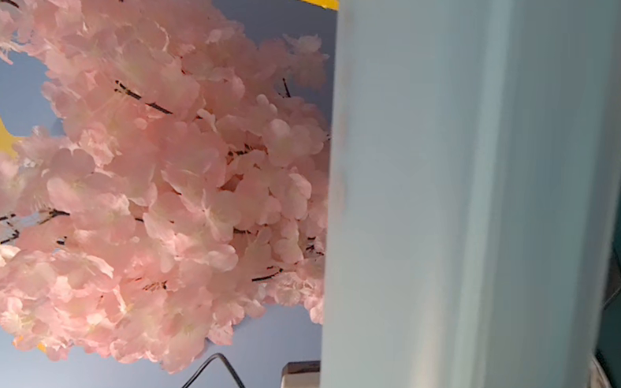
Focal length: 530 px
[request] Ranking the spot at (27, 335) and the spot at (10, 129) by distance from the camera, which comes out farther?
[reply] The spot at (10, 129) is further away.
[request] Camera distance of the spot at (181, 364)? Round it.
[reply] 44 centimetres or so.
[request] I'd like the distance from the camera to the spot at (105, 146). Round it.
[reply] I'd say 45 centimetres.
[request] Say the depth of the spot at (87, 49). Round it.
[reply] The camera is 44 centimetres from the spot at (87, 49).
